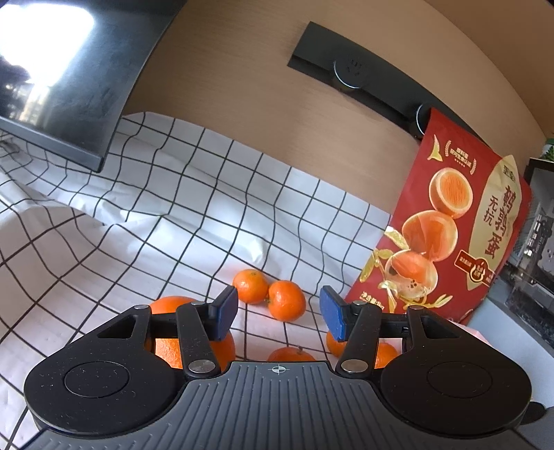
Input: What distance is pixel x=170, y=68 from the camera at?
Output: about 31.7 cm
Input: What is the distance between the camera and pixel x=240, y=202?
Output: about 34.1 cm
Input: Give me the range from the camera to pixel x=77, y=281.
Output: about 18.9 cm
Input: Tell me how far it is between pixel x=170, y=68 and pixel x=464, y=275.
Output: about 55.5 cm
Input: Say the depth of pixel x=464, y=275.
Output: about 32.3 cm
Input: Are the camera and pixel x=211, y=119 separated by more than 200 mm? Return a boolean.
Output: true
